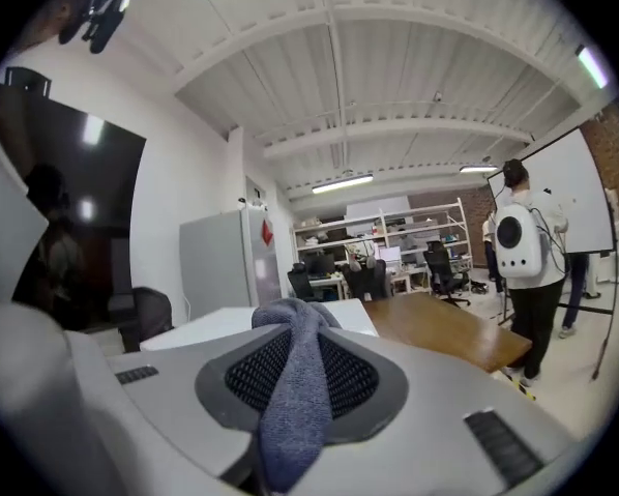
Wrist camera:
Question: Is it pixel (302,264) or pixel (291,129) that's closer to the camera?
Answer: pixel (291,129)

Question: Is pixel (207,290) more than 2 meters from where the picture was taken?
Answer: no

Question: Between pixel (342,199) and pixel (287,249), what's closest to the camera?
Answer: pixel (287,249)

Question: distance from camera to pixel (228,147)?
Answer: about 1.56 meters

